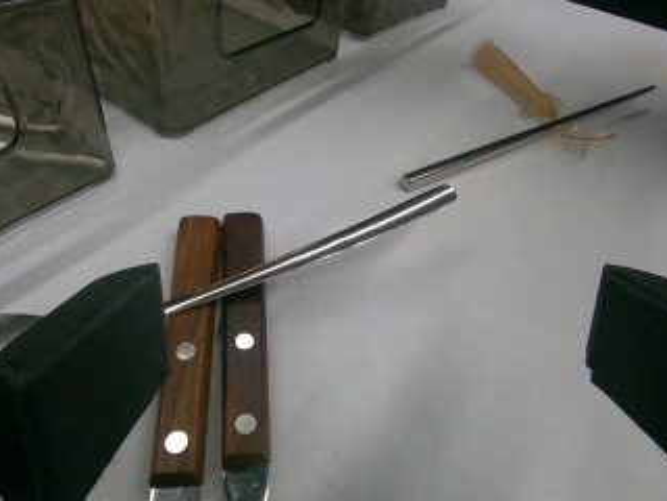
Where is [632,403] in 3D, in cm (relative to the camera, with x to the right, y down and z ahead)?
(5.1, 2.6, 7.6)

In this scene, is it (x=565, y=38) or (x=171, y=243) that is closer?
(x=171, y=243)

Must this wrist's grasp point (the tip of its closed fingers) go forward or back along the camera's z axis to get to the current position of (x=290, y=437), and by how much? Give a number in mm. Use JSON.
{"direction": "forward", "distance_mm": 26}

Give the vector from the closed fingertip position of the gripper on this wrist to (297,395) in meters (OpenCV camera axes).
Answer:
(-0.022, 0.040, 0.035)

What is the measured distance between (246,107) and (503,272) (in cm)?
16.3

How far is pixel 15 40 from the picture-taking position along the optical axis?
0.468 ft

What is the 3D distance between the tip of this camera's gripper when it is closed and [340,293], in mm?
67

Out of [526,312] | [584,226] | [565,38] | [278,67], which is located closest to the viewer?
[526,312]

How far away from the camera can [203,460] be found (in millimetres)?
125

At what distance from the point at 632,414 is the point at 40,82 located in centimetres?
19.2

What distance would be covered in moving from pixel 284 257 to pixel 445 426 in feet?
0.258

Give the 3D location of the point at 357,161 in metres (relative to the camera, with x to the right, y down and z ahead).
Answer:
(0.013, -0.046, 0.237)

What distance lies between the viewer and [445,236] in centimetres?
20.9

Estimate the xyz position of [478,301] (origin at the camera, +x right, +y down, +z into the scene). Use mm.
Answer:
(60, 21, 186)

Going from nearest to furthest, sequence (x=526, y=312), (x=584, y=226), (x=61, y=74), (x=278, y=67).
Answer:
(x=61, y=74) < (x=526, y=312) < (x=584, y=226) < (x=278, y=67)

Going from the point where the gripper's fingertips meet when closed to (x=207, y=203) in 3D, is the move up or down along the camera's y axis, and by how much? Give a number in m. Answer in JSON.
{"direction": "up", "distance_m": 0.028}

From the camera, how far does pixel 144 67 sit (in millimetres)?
205

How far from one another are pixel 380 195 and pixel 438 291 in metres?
0.060

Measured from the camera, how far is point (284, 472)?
132 millimetres

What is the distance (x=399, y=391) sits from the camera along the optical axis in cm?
15.5

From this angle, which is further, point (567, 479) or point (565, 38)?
point (565, 38)

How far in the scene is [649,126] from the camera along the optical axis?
31.5cm

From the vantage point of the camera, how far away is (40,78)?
15.5cm

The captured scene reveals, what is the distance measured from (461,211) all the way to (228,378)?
0.460ft

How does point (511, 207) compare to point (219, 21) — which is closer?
point (219, 21)

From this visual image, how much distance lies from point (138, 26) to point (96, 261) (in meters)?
0.102

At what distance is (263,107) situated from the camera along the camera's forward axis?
10.16 inches
